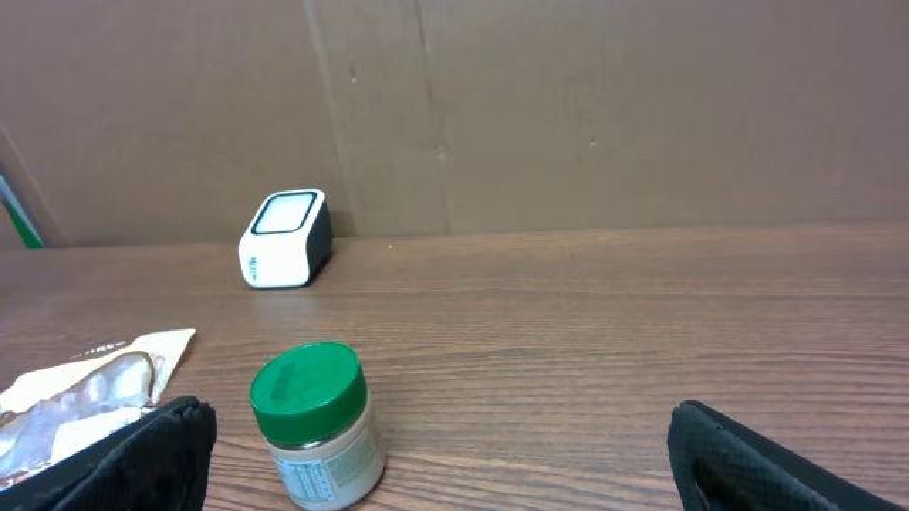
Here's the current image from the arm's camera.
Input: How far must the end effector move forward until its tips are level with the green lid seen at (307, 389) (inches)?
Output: I'd say 5 in.
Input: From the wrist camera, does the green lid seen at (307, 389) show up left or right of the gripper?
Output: Left, as far as I can tell.
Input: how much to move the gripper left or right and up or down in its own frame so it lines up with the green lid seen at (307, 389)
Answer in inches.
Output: The gripper should go 3 in to the left and 4 in down.
